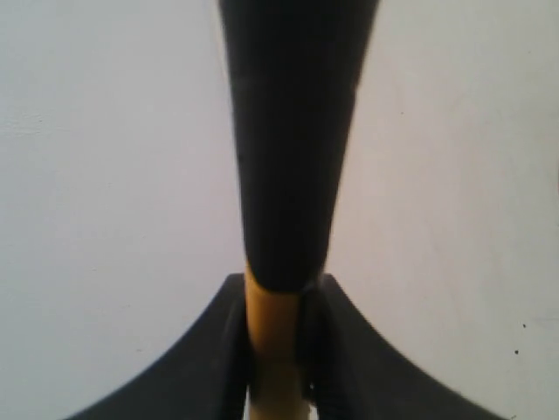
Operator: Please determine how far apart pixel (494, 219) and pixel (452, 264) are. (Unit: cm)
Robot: 3.7 centimetres
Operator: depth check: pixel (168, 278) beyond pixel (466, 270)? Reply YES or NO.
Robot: YES
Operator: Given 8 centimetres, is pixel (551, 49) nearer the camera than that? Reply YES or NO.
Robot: NO
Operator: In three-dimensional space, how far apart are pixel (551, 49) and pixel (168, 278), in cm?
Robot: 29.8 centimetres
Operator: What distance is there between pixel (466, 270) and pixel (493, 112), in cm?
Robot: 8.3 centimetres
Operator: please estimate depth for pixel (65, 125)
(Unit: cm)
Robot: 33.4 centimetres
